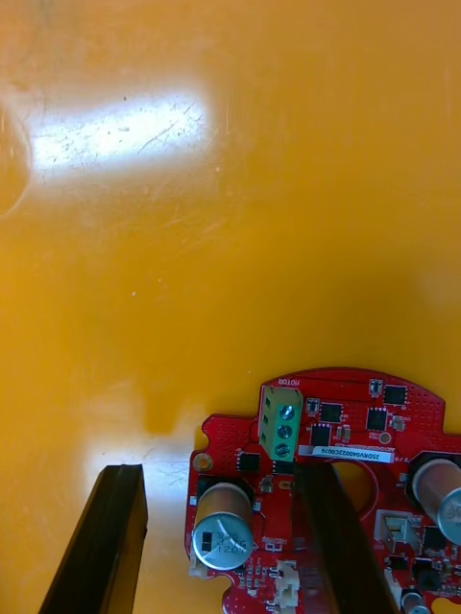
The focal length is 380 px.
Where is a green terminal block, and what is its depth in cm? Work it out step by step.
Position in the image: (280, 414)
Opposite edges: (274, 460), (284, 387)
Span in the image = sqrt((284 - 274)**2 + (460 - 387)**2) = 74 px
Actual span ~ 2.1 cm
Distance from the camera = focal length * actual span / span in the image = 380 * 2.1 / 74 = 10.8 cm
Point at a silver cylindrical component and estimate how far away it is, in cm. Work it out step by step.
Position in the image: (223, 521)
Opposite edges: (194, 526), (250, 526)
Span in the image = 250 - 194 = 56 px
Actual span ~ 1.4 cm
Distance from the camera = focal length * actual span / span in the image = 380 * 1.4 / 56 = 9.5 cm
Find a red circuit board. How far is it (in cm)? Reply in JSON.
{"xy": [418, 420], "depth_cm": 11.1}
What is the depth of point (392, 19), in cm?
9.1
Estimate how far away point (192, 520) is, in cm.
12.0
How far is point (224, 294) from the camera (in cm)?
10.8
